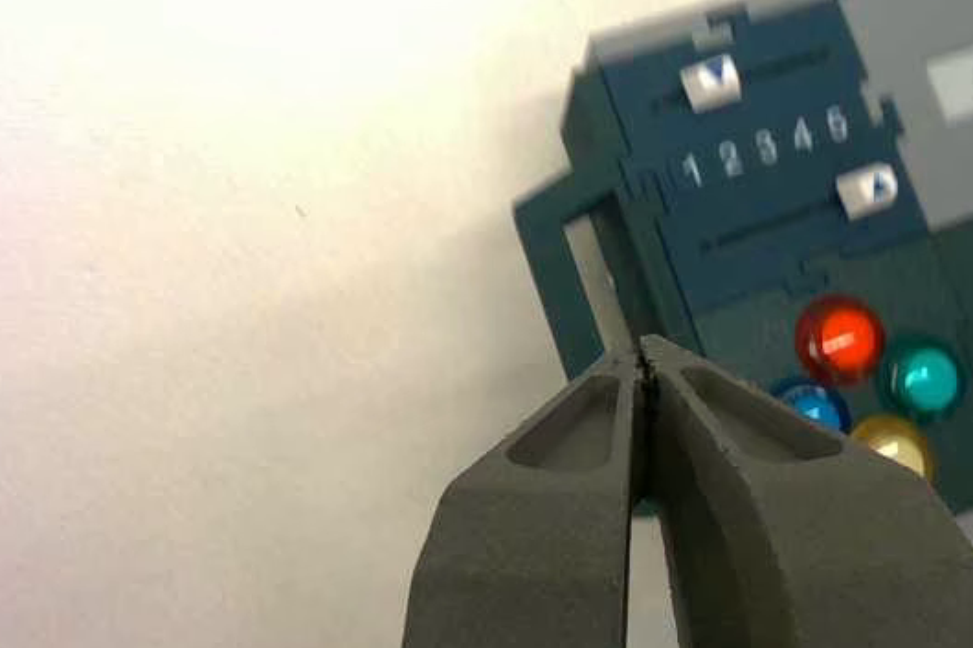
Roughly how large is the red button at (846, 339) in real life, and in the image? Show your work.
Physical span ≈ 3.0 cm
Endpoints: (795, 339), (882, 339)
Apparent span = 882 − 795 = 87 px
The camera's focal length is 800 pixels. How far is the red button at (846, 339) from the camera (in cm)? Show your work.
Distance = focal length × physical span ÷ apparent span = 800 × 3.0 ÷ 87 = 27.6 cm
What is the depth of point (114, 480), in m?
0.334
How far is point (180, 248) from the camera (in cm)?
35.2
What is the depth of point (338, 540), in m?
0.340
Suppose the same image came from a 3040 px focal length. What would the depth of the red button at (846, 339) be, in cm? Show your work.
Distance = focal length × physical span ÷ apparent span = 3040 × 3.0 ÷ 87 = 104.8 cm
